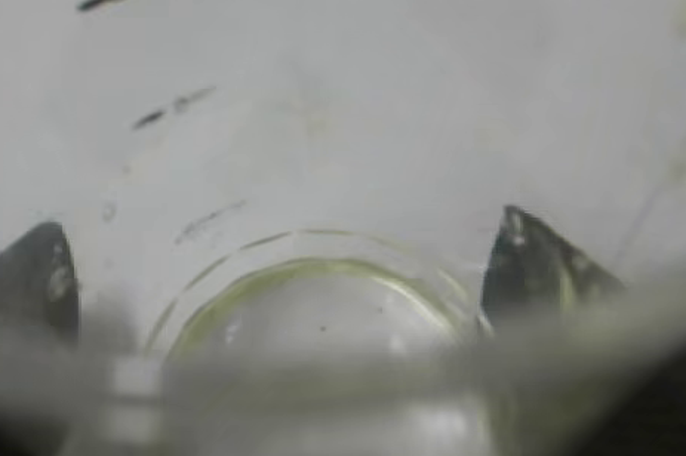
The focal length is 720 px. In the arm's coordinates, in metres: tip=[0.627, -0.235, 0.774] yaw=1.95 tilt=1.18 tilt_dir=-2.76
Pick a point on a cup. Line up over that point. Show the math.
Cup: at (319, 308)
Where the gripper would land: (283, 306)
Error right in the image ≈ 0.007 m
Error up in the image ≈ 0.001 m
Image right, in the arm's axes = (cos(yaw), sin(yaw)) = (cos(1.95), sin(1.95)) = (-0.370, 0.929)
Image up, in the arm's axes = (-sin(yaw), cos(yaw)) = (-0.929, -0.370)
Move = error right × image right + error up × image up = 0.007 × (-0.370, 0.929) + 0.001 × (-0.929, -0.370) = (-0.004, 0.006) m
Goal = tip + move = (0.627, -0.235) + (-0.004, 0.006) = (0.623, -0.229) m
Distance to move = √((-0.004)² + 0.006²) = 0.007 m
Lined up already (within 0.02 m)? 0.007 < 0.02, so yes
